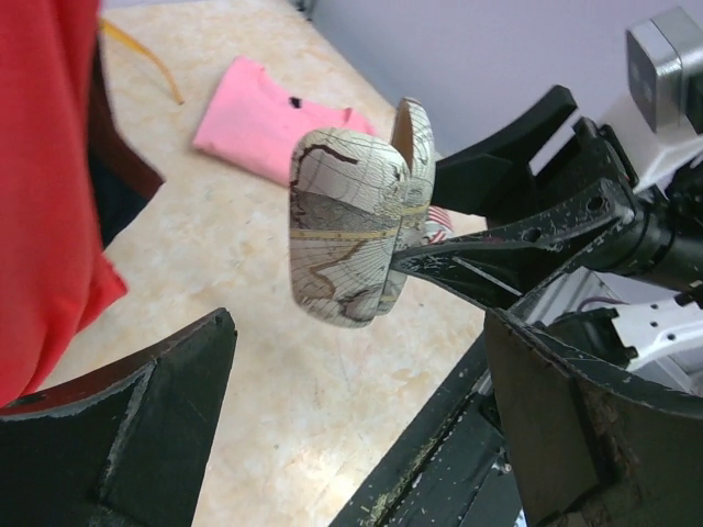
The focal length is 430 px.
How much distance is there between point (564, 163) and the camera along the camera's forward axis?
10.42 inches

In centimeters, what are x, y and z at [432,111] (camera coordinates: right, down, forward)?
(14.4, -29.3, 82.2)

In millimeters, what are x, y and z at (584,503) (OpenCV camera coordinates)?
(44, 47, 83)

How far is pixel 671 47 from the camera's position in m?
0.19

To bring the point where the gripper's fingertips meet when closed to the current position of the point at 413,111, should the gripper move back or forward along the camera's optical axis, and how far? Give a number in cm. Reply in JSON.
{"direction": "forward", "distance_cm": 6.2}

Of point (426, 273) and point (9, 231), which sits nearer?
point (9, 231)

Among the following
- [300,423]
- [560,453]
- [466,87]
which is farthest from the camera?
[466,87]

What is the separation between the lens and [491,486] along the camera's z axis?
1.563 ft

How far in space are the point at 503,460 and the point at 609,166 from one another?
398mm

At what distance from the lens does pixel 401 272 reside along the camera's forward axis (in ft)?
0.84

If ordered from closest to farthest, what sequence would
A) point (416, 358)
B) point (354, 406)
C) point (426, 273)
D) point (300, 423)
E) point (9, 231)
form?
point (9, 231) → point (426, 273) → point (300, 423) → point (354, 406) → point (416, 358)

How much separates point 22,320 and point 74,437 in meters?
0.21

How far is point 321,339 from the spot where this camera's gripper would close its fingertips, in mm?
349

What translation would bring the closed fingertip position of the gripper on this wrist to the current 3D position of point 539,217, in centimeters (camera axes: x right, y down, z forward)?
(9.4, -4.3, 7.3)

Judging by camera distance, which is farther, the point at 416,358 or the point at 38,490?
the point at 416,358

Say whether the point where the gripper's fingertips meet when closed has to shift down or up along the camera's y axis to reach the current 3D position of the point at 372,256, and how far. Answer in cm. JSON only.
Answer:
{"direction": "up", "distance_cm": 2.3}

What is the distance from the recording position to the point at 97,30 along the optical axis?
15.0cm

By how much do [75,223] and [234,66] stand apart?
19.25 inches

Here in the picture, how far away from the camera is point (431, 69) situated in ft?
2.58

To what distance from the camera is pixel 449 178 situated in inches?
11.24

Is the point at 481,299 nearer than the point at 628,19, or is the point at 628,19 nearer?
the point at 481,299

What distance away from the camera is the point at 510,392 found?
12.3 cm

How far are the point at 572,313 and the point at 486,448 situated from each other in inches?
7.39

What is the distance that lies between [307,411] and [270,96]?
0.45m

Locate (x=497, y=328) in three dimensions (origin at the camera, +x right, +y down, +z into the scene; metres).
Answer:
(0.044, 0.021, 0.136)

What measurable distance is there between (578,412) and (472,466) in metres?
0.46

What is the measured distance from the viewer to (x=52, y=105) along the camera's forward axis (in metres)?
0.15
